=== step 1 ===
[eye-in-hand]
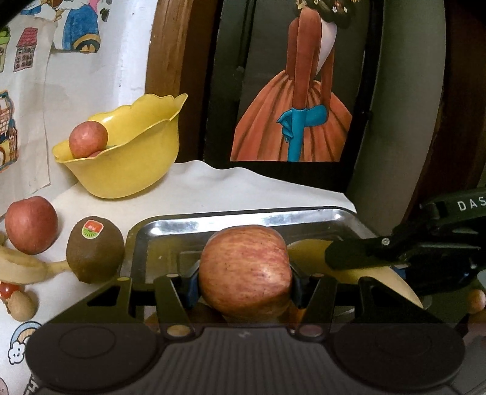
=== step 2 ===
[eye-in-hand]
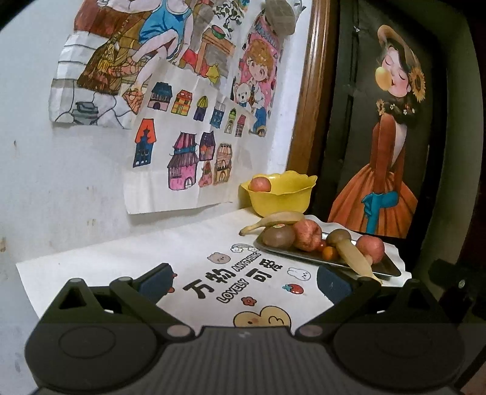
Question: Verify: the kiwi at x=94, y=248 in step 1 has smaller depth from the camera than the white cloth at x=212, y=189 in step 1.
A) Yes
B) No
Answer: A)

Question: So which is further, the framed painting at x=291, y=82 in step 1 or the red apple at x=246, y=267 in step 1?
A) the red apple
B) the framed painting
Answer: B)

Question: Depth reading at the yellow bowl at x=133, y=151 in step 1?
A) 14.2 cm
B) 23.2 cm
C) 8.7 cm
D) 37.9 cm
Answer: B)

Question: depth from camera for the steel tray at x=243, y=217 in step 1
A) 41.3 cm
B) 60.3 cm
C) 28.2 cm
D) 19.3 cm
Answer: C)

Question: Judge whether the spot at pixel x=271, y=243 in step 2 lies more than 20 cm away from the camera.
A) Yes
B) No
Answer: A)

